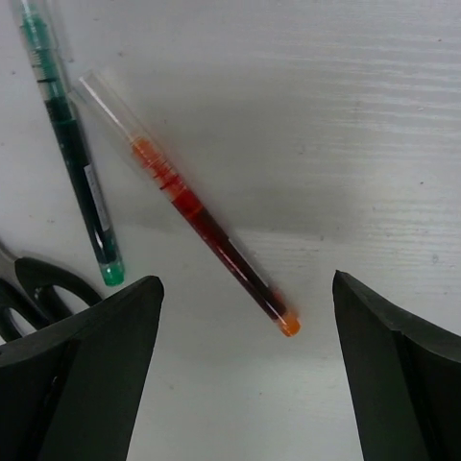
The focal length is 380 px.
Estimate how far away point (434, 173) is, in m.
0.147
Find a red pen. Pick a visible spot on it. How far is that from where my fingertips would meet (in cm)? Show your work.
Where the fingertips would meet: pixel (246, 282), depth ≈ 14.9 cm
Red pen: pixel (92, 93), depth ≈ 14.4 cm
Ahead = object depth - fingertip depth = 14.4 - 14.9 = -0.5 cm
Right of the fingertips ≈ -5.9 cm
Down from the fingertips ≈ -7.3 cm
Total distance = √(ahead² + right² + down²) = √((-0.5)² + (-5.9)² + (-7.3)²) = 9.4 cm
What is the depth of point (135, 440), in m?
0.246
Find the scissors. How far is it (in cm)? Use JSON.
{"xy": [20, 283], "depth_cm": 18.6}
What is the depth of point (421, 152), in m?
0.144
